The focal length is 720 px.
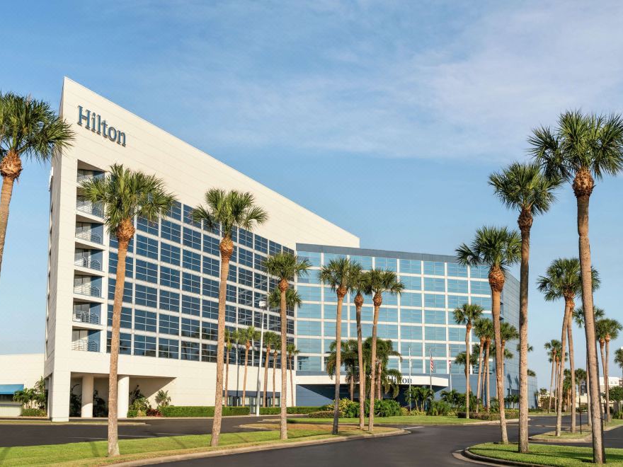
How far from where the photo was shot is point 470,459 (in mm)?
29240

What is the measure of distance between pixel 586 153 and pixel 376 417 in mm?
55925

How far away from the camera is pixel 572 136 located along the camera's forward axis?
2807 centimetres

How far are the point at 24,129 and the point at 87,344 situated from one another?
53312 mm

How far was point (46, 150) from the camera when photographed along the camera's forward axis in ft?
85.0

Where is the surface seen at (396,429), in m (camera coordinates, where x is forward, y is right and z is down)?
(51.58, 6.14, 14.14)

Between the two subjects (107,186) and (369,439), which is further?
(369,439)

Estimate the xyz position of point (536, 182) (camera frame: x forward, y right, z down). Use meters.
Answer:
(33.93, 10.66, -2.43)

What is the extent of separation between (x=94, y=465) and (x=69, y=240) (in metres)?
51.8

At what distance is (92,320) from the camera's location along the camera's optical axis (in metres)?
75.3

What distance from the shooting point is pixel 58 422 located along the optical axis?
6675cm

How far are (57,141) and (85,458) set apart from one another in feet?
39.8

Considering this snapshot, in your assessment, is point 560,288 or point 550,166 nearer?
point 550,166

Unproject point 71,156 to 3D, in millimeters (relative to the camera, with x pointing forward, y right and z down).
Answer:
(72683, -24395, -7817)

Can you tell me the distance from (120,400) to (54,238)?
759 inches

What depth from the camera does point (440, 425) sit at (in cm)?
6528

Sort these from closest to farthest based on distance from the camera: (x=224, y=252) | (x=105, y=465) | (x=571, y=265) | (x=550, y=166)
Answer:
(x=105, y=465) < (x=550, y=166) < (x=224, y=252) < (x=571, y=265)

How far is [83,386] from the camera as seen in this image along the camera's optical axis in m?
76.9

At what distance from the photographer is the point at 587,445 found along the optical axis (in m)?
36.6

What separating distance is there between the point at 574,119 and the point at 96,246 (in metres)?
58.2

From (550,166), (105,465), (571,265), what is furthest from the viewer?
(571,265)

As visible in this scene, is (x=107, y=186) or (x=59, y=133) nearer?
(x=59, y=133)

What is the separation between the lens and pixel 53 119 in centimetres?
2611
